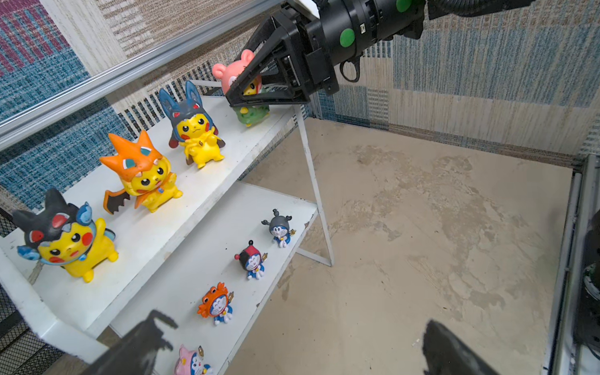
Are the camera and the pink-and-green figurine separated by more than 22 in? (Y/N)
N
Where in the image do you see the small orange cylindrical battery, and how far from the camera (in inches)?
I don't see the small orange cylindrical battery anywhere in the frame.
